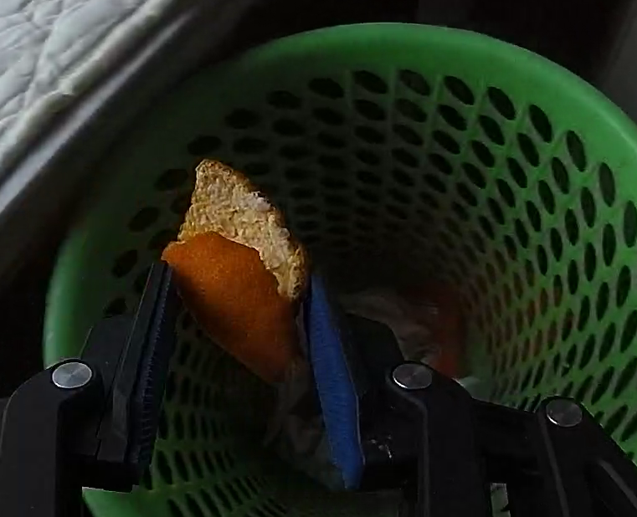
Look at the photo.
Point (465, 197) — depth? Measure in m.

Approximately 0.316 metres.

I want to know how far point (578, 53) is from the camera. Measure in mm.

Depth: 565 millimetres.

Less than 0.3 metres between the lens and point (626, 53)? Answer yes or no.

no

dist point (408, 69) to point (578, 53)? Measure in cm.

About 46.1 centimetres apart.

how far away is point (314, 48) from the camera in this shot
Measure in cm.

Close to 23.3 centimetres.

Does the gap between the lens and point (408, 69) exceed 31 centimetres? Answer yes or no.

no

